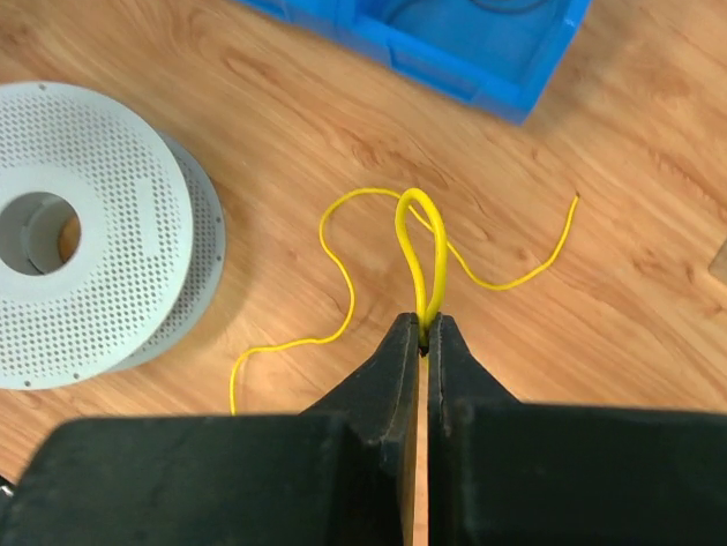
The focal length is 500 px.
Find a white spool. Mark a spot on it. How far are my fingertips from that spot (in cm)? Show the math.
Where the fingertips would meet: pixel (402, 326), depth ≈ 14.9 cm
White spool: pixel (51, 156), depth ≈ 31.9 cm
Forward = object depth - fingertip depth = 31.9 - 14.9 = 17.0 cm
Right of the fingertips ≈ -23.6 cm
Down from the fingertips ≈ -8.9 cm
Total distance = sqrt(forward^2 + right^2 + down^2) = sqrt(17.0^2 + (-23.6)^2 + (-8.9)^2) = 30.4 cm
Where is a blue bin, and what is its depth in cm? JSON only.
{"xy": [476, 43], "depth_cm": 40.7}
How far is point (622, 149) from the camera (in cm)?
41.1
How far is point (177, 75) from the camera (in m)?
0.393
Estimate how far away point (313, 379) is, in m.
0.387
